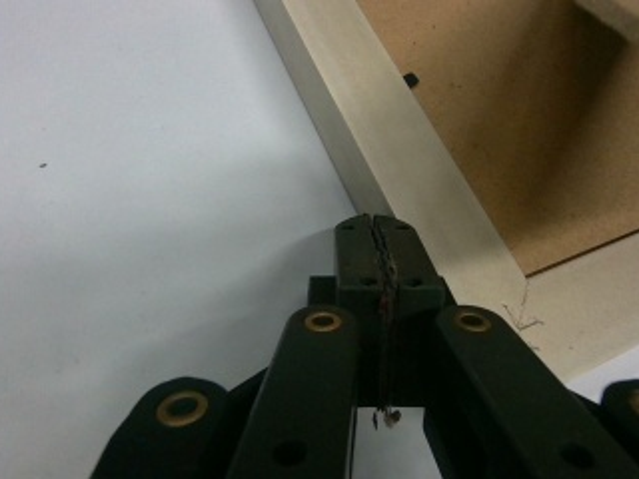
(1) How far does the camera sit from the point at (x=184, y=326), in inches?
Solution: 4.1
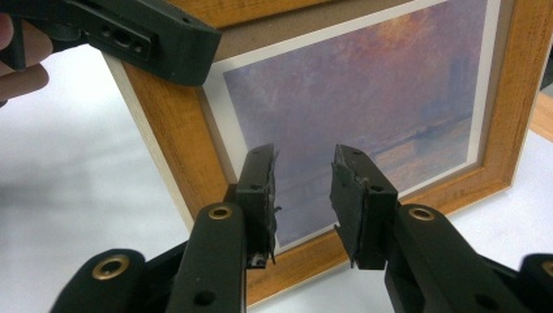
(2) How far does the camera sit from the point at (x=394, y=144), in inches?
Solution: 7.3
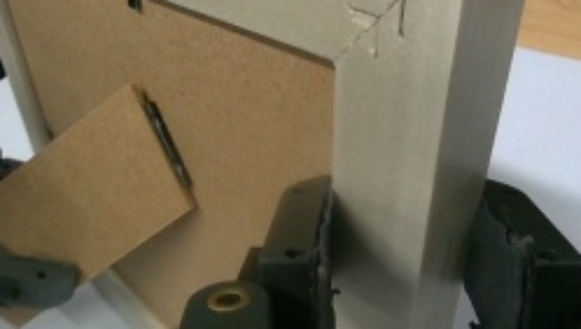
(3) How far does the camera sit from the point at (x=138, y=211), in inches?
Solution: 7.3
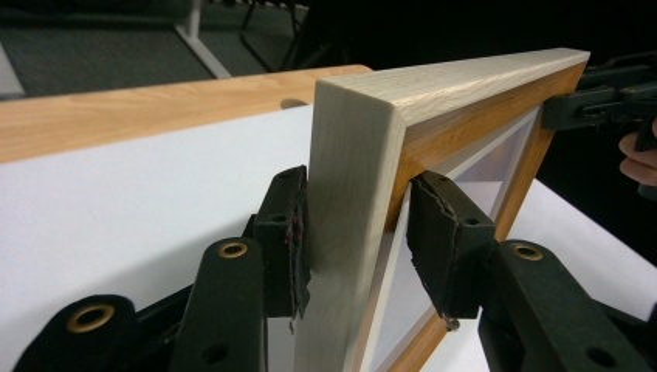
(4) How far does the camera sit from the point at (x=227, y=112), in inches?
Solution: 15.3
